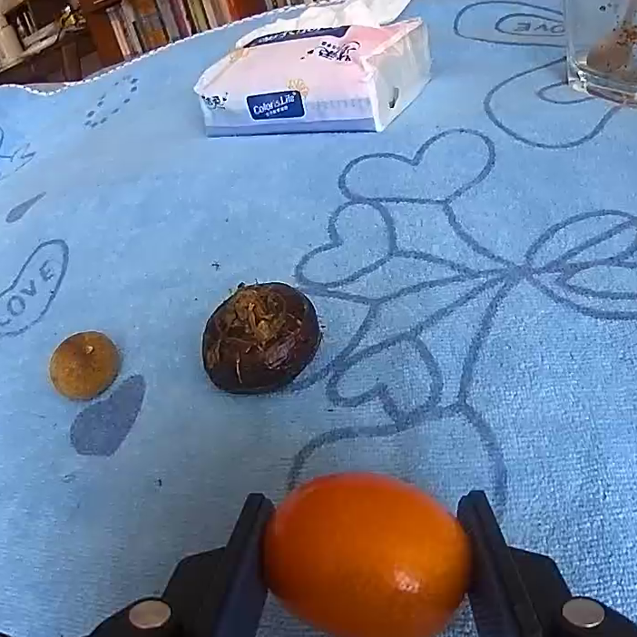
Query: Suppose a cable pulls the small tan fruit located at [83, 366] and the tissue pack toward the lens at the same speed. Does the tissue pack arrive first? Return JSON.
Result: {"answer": "no"}
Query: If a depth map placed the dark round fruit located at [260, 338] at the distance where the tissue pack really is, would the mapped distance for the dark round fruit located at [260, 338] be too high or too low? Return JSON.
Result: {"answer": "too high"}
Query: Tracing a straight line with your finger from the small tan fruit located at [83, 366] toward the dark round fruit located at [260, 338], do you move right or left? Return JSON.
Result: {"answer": "right"}
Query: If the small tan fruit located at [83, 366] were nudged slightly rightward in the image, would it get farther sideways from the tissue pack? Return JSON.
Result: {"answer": "no"}
